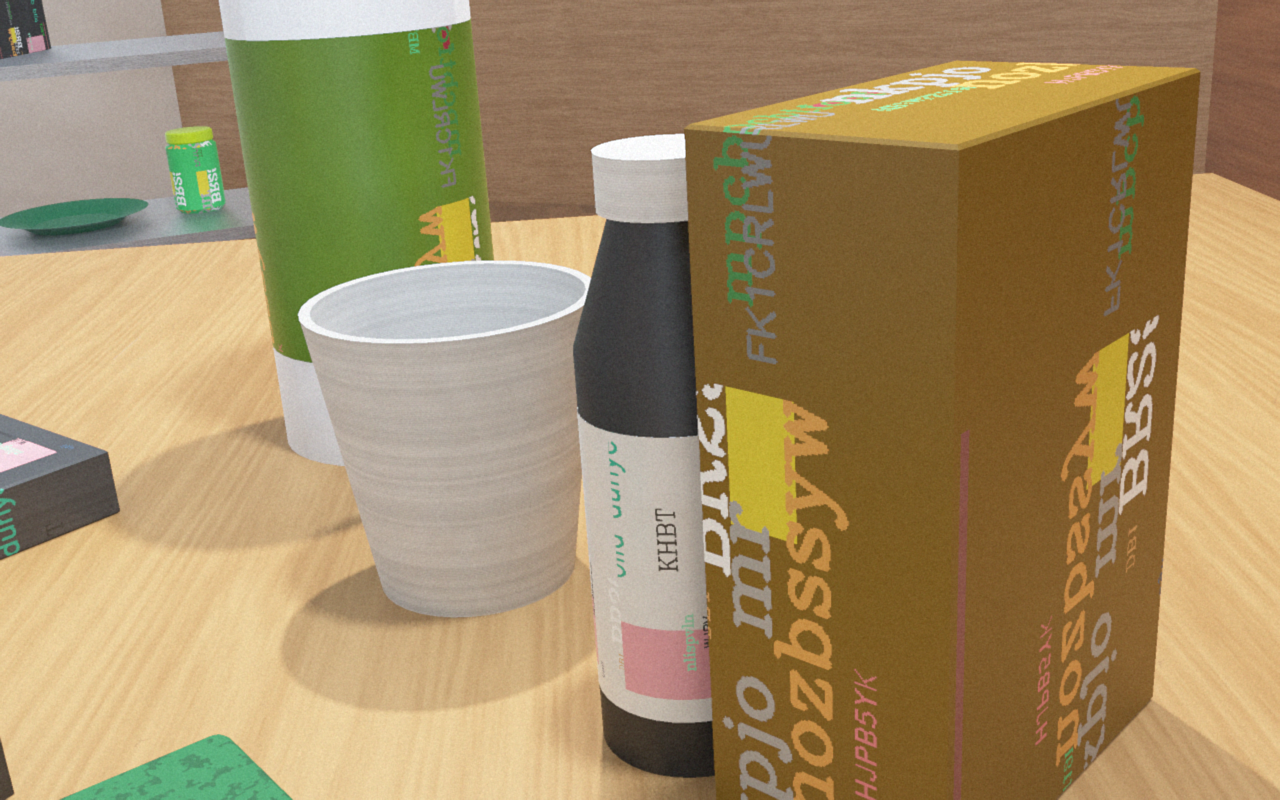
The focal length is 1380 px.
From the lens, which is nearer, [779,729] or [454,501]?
[779,729]

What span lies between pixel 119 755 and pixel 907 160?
24.5 centimetres

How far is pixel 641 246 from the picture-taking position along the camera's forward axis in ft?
0.944

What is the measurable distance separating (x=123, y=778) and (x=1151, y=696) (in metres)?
0.237

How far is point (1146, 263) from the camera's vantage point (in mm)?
286

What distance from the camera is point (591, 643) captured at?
15.04 inches

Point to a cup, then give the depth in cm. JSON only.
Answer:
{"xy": [458, 426], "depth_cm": 37.1}

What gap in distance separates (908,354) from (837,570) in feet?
0.159

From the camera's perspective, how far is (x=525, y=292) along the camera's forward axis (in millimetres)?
433

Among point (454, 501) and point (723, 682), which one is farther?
point (454, 501)

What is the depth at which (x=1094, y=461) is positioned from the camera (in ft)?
0.935

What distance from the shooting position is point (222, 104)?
444.7 cm

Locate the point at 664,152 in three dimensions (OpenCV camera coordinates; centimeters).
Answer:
(0.5, -5.1, 28.6)

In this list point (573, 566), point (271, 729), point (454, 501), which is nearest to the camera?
point (271, 729)

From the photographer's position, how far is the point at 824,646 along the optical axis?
10.72 inches

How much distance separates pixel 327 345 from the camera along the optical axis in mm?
372

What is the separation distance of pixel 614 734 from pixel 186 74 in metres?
4.529

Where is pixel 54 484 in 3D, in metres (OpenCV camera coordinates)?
(-0.197, 0.028, 0.466)
